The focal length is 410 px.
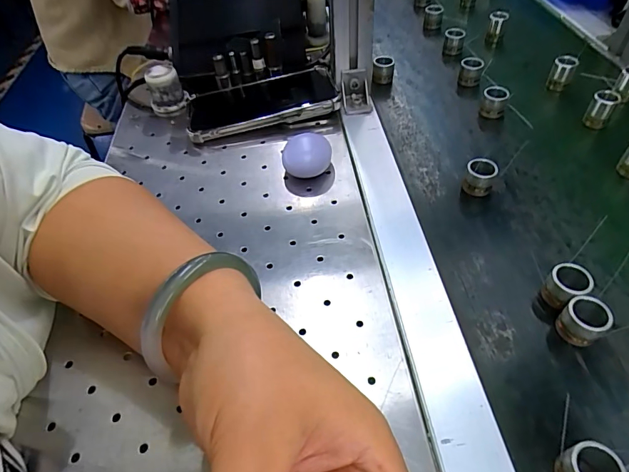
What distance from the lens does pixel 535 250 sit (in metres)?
0.317

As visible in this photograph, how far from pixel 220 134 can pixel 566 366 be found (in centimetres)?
35.6

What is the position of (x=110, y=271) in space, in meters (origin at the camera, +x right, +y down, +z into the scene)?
(-0.108, 0.019, 0.216)

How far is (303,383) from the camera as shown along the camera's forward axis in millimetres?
154

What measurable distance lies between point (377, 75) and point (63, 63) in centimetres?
64.8

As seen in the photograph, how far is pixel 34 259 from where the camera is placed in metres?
0.252

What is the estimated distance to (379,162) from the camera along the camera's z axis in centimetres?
40.5

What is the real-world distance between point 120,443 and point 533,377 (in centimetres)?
25.4

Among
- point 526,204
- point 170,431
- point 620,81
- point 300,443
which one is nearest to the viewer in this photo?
point 300,443

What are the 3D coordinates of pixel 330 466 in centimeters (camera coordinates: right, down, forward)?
(0.6, 8.2, 14.5)

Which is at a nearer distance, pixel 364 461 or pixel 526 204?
pixel 364 461

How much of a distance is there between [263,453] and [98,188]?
0.204 metres

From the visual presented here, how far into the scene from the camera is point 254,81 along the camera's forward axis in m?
0.459

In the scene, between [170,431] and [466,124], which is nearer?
[170,431]

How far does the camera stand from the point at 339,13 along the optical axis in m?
0.398

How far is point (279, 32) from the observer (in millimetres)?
440

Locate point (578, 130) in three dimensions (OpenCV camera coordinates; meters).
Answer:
(0.271, -0.108, 0.418)

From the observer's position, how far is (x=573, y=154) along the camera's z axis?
0.393 m

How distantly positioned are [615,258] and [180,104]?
0.439m

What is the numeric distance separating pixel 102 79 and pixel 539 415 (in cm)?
88.1

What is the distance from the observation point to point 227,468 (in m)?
0.130

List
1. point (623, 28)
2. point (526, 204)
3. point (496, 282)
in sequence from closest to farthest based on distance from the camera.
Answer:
1. point (496, 282)
2. point (526, 204)
3. point (623, 28)
